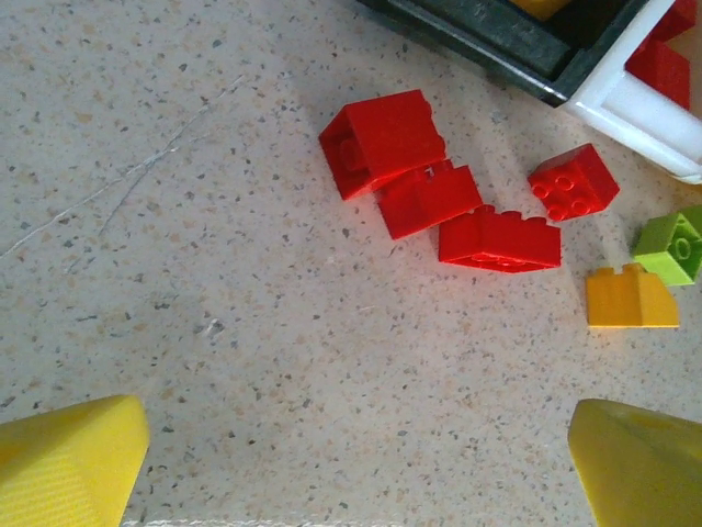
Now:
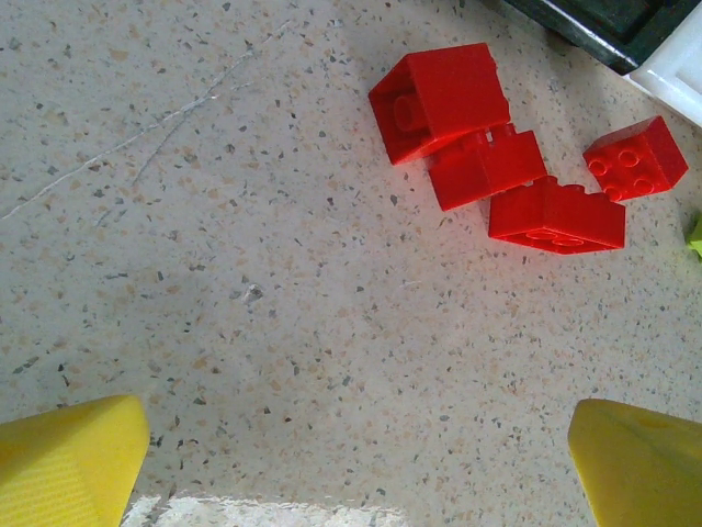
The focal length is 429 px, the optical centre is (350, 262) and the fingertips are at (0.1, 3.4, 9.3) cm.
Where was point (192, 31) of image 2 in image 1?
[151, 91]
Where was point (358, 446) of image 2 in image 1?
[319, 463]
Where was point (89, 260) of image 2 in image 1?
[60, 305]
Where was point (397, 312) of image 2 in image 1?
[353, 336]
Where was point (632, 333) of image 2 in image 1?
[583, 343]
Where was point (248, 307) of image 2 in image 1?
[211, 340]
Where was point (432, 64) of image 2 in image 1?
[369, 113]
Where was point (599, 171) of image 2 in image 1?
[542, 194]
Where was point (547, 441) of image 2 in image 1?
[504, 450]
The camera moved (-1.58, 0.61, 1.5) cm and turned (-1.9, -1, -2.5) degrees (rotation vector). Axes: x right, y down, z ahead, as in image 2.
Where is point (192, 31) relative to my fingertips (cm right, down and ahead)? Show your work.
Match in image 1: (151, 91)
Lens distortion: small
With the camera's turn undone = (151, 91) rotated by (1.9, 1, 2.5) degrees = (165, 67)
Shift in y = 67 - 31 = 36 px
Pixels from centre = 67 - 262 = -195 px
Depth = (focal length · move down - pixels from centre · move ahead) / shift = (429 · 0.61 - (-195) · 1.5) / 36 = (261.69 - (-292.5)) / 36 = 554.19 / 36 = 15.4 cm
Right of the camera ≈ -5.8 cm
Down from the camera ≈ -8.4 cm
Offset = (right, down, depth) - fingertips = (-5.8, -8.4, 15.4) - (0.1, 3.4, 9.3) = (-5.9, -11.8, 6.1) cm
Between the fingers? no
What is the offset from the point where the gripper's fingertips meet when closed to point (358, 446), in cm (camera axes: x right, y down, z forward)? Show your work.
Match in image 1: (319, 463)
Lens distortion: small
With the camera's turn undone = (319, 463) rotated by (1.9, 1, 2.5) degrees = (319, 444)
Shift in x = 319 - 358 = -39 px
Pixels from centre = 319 - 350 = -31 px
Depth = (focal length · move right - pixels from centre · move ahead) / shift = (429 · (-1.58) - (-31) · 1.5) / (-39) = (-677.82 - (-46.5)) / (-39) = -631.32 / (-39) = 16.2 cm
Right of the camera = (x - centre x) · depth / focal length = (358 - 350) · 16.2 / 429 = 0.3 cm
Down from the camera = (y - centre y) · depth / focal length = (446 - 262) · 16.2 / 429 = 6.9 cm
Offset = (right, down, depth) - fingertips = (0.3, 6.9, 16.2) - (0.1, 3.4, 9.3) = (0.2, 3.5, 6.9) cm
Between the fingers? no
